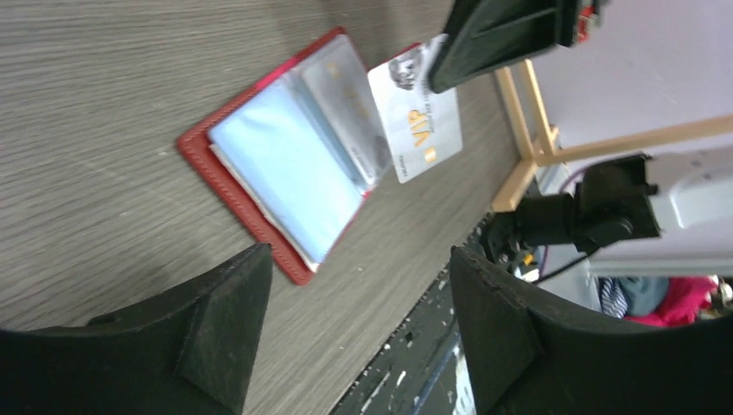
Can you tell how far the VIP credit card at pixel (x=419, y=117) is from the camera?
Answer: 23.5 centimetres
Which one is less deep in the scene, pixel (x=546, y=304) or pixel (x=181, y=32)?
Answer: Pixel (x=546, y=304)
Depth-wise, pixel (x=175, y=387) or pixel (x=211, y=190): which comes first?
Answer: Pixel (x=175, y=387)
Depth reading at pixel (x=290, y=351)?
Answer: 21.1 centimetres
